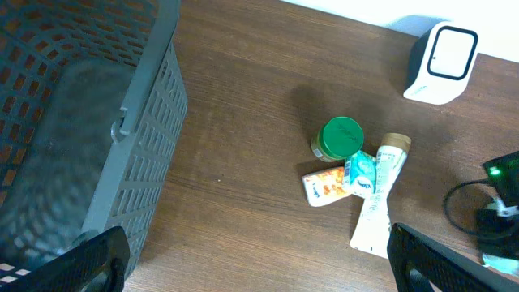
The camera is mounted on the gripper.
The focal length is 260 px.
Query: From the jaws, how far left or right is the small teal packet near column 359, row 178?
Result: 16.9 centimeters right
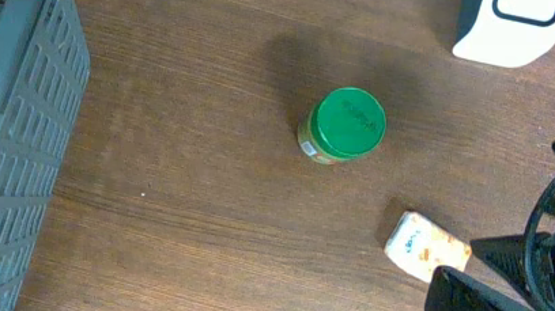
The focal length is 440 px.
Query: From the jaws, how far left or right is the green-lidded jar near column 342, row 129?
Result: 12.3 centimeters right
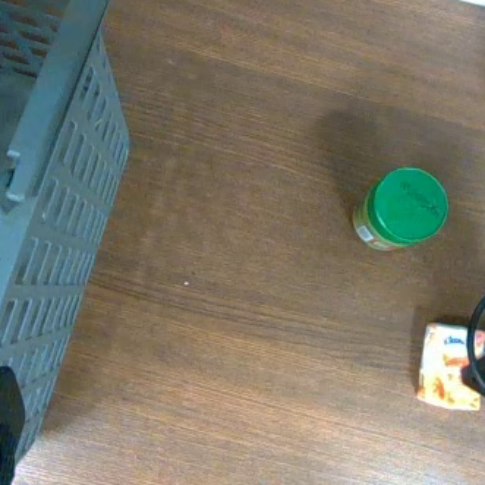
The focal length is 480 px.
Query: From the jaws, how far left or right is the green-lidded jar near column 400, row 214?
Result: 12.3 centimeters right
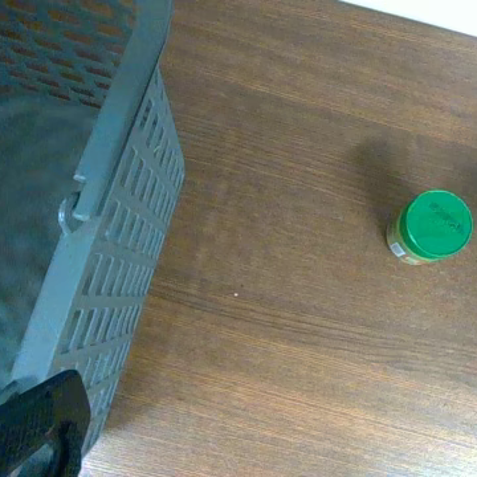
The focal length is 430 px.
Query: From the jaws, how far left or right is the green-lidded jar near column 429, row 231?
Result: 12.3 centimeters right
